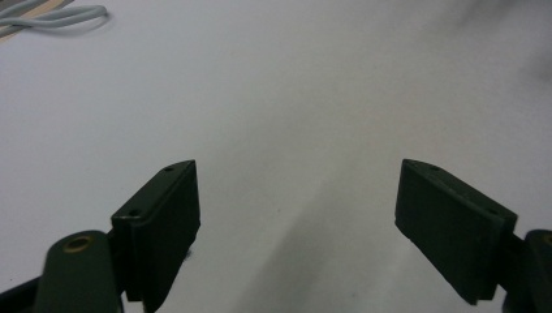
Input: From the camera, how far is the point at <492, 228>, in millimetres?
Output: Estimated at 61 millimetres.
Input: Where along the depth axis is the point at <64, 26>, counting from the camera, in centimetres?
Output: I'd say 30.9 centimetres.
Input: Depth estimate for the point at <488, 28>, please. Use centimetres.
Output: Roughly 23.3 centimetres.
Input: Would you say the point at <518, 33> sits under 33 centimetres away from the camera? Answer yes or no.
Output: Yes
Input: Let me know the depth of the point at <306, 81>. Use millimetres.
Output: The depth is 221 millimetres.
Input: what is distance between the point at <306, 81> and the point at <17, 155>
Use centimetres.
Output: Roughly 22.5 centimetres.
